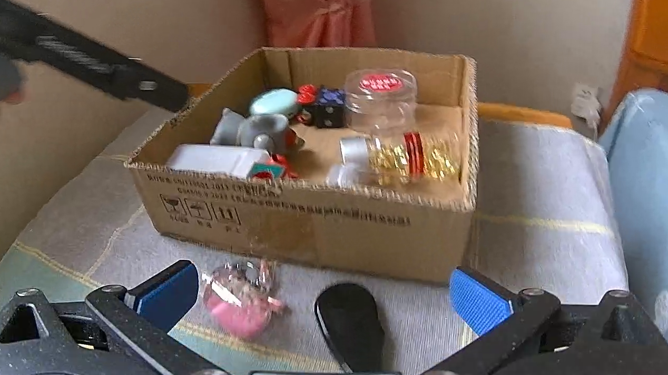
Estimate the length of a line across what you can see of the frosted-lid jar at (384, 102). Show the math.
Real size ≈ 7.0 cm
Endpoints: (345, 102), (416, 102)
Apparent size = 416 − 345 = 71 px
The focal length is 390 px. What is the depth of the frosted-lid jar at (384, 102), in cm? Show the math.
Depth = focal length × real size / apparent size = 390 × 7.0 / 71 = 38.5 cm
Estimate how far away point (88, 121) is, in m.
0.479
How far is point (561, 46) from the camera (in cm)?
91.0
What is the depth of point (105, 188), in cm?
37.4
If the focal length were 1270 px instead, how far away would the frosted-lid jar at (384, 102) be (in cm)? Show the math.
Depth = focal length × real size / apparent size = 1270 × 7.0 / 71 = 125.2 cm
